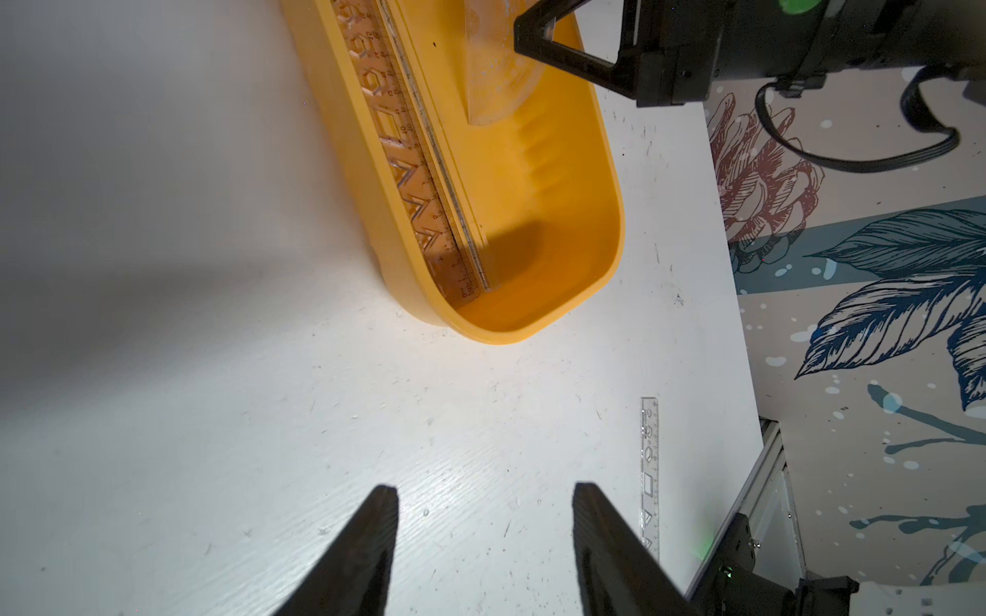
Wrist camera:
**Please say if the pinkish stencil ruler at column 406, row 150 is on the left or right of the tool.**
Left

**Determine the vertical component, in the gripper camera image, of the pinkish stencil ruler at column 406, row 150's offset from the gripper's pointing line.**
70 mm up

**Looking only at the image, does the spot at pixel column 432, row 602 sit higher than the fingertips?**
No

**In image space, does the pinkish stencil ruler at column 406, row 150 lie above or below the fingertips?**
Above

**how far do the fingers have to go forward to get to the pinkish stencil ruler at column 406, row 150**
165 mm

